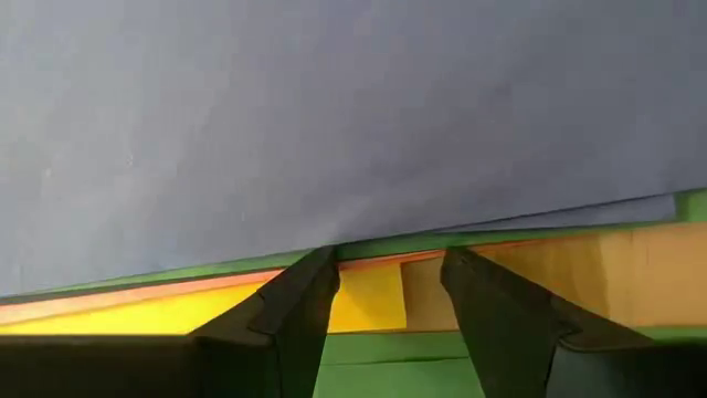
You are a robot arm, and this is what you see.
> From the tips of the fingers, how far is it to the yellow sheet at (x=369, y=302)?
0.014 meters.
